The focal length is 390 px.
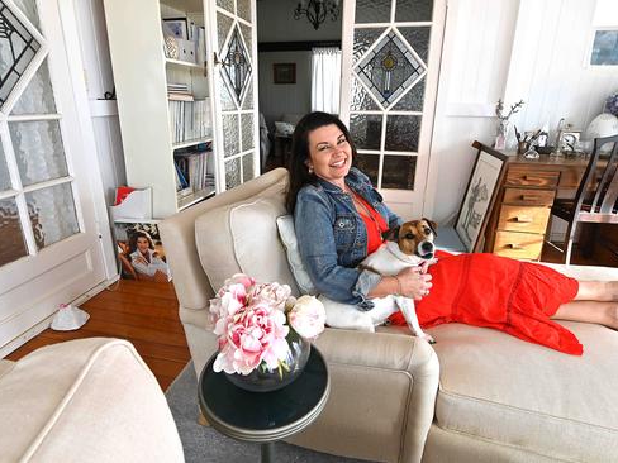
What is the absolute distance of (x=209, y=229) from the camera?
3.54 feet

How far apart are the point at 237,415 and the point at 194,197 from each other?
2108 millimetres

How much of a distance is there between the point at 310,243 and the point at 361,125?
1.99 meters

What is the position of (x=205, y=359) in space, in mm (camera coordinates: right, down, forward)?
(-323, 405, 1232)

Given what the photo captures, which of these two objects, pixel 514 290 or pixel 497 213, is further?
pixel 497 213

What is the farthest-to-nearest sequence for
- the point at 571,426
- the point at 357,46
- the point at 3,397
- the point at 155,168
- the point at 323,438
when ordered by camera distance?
1. the point at 357,46
2. the point at 155,168
3. the point at 323,438
4. the point at 571,426
5. the point at 3,397

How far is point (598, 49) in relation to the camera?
2.53m

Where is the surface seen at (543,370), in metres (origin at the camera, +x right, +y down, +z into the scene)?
(0.65, 0.38, 1.04)

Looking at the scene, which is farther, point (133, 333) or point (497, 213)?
point (497, 213)

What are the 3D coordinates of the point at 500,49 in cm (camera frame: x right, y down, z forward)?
(132, -124, 260)

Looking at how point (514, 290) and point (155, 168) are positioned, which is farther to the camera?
point (155, 168)

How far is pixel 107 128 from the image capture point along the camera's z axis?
2.38 metres

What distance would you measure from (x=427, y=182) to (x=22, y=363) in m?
2.79

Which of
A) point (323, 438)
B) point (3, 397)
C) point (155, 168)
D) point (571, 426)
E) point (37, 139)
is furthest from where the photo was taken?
point (155, 168)

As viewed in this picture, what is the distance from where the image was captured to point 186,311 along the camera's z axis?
118 centimetres

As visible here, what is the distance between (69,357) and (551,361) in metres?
1.17

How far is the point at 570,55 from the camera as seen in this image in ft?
8.40

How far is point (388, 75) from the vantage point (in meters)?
2.78

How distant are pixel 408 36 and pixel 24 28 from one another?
2206mm

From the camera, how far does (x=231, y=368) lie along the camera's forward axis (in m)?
0.76

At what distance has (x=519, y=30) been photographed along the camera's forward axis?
8.22 feet

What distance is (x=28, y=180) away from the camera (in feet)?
6.34

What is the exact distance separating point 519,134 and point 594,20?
83cm
